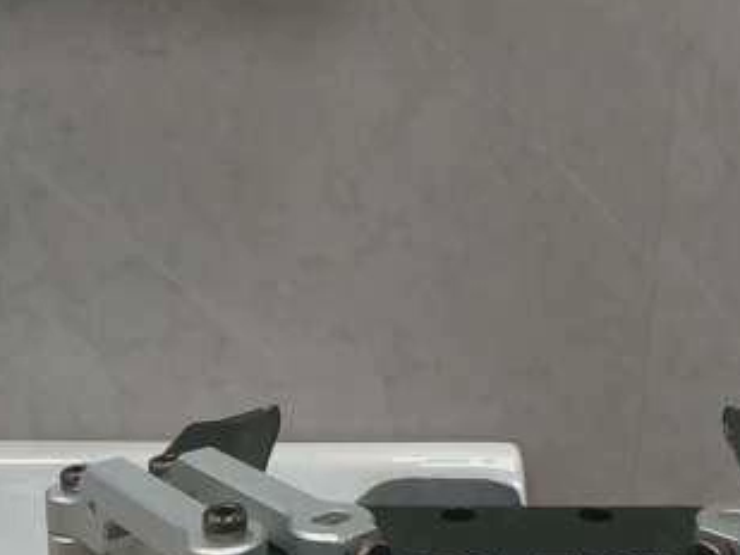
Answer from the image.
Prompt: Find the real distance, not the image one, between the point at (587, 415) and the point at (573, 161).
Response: Roughly 16.0 cm

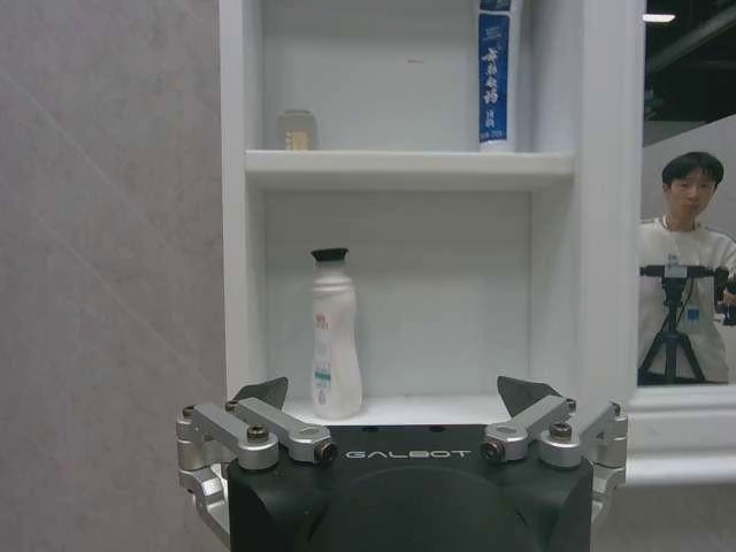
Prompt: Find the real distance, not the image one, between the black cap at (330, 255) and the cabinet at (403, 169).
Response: Roughly 9.3 cm

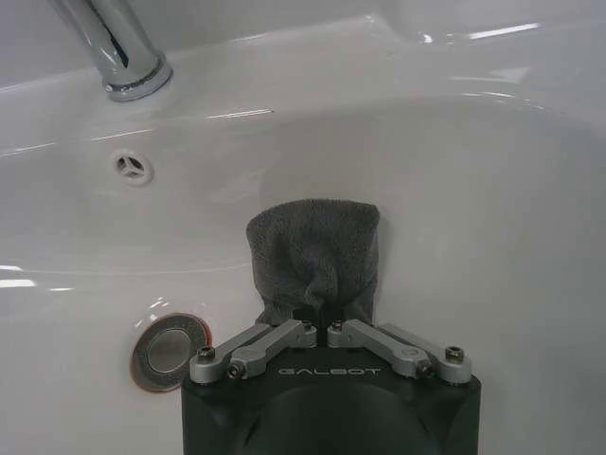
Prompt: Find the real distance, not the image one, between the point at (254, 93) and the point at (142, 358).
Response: Roughly 20.7 cm

